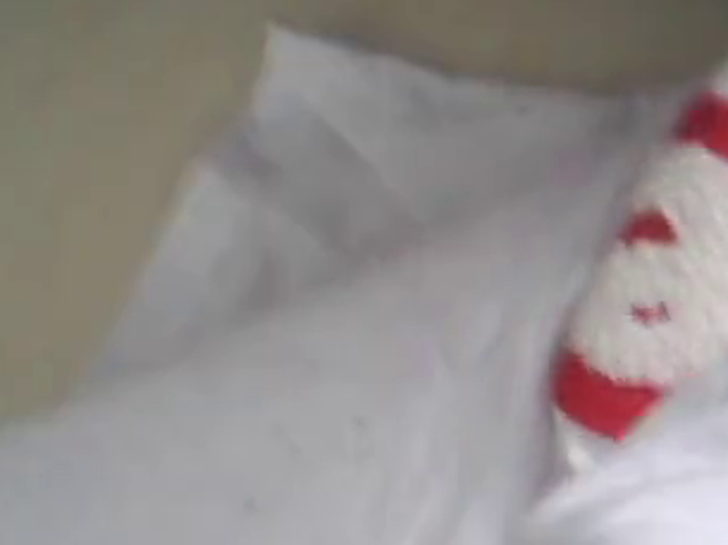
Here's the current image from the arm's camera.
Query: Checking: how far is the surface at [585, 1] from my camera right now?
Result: approximately 28.2 centimeters
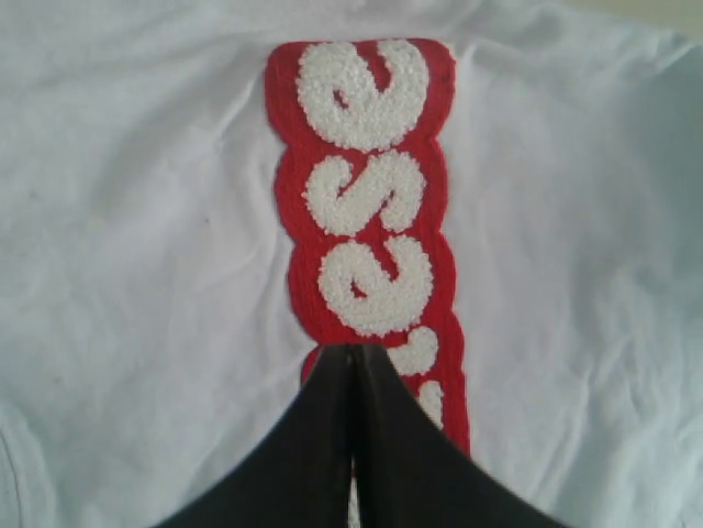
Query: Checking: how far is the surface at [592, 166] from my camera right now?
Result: approximately 21.6 centimeters
